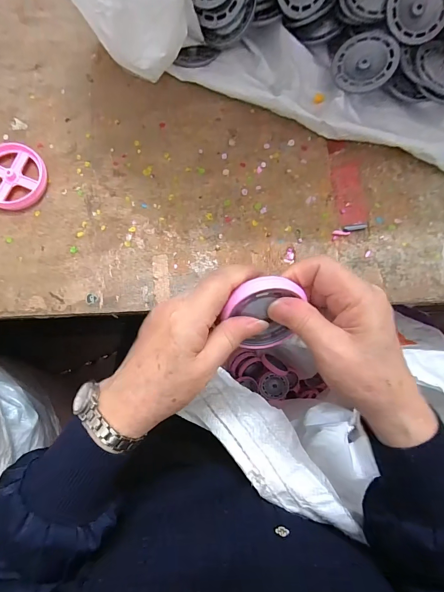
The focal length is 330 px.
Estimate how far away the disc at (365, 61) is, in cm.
32.1
